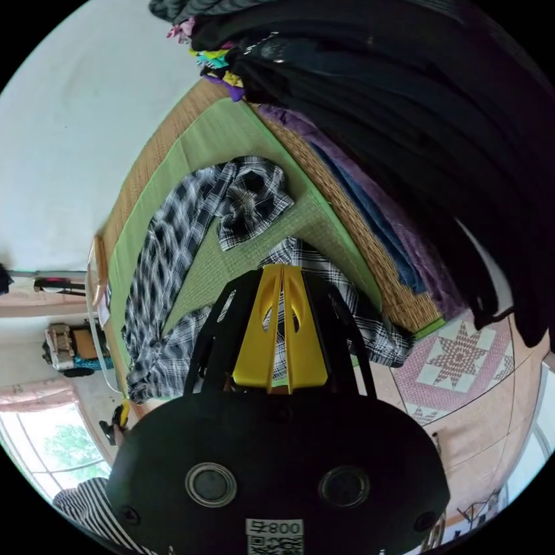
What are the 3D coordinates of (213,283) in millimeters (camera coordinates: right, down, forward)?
(-139, 12, 390)

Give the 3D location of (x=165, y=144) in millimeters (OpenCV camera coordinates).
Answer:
(-429, -499, 522)

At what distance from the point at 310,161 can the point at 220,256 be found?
257mm

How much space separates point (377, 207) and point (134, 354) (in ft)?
3.30

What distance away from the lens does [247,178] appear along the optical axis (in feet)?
1.06

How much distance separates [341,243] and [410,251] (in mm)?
106

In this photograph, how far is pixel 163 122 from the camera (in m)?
0.55

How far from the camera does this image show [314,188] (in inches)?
11.06

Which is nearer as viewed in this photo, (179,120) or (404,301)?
(404,301)

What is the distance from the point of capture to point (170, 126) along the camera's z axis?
0.52 m

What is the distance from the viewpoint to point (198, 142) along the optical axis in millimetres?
429

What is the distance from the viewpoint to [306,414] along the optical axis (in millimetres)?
45

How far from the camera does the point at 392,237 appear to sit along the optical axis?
20.4 cm

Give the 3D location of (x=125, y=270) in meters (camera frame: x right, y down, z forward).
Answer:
(-0.679, -0.026, 0.669)

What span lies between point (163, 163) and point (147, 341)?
2.160ft

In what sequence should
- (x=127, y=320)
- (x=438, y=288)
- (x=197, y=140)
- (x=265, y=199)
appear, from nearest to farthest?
1. (x=438, y=288)
2. (x=265, y=199)
3. (x=197, y=140)
4. (x=127, y=320)

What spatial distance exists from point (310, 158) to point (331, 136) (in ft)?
0.30

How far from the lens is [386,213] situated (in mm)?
187

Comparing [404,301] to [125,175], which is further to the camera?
[125,175]

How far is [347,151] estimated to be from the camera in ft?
0.63

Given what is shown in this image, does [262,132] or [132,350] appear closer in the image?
[262,132]

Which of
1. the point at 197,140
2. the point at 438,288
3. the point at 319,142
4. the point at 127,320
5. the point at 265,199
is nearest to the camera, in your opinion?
the point at 438,288

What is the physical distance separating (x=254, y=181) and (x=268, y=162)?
4.6cm
